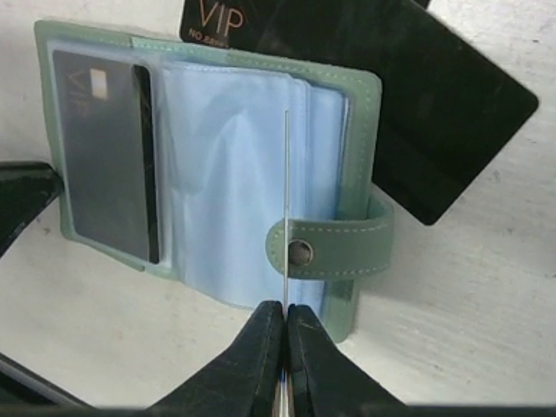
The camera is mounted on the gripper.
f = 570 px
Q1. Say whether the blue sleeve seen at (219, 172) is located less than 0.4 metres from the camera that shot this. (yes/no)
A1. yes

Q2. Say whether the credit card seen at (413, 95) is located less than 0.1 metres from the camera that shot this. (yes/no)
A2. no

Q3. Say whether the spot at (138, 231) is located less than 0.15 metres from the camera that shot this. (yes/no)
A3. no

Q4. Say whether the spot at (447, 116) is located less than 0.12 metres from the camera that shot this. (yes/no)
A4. no

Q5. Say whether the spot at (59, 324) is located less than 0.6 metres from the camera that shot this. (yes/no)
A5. yes

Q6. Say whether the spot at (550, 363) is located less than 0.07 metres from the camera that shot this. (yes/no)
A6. no

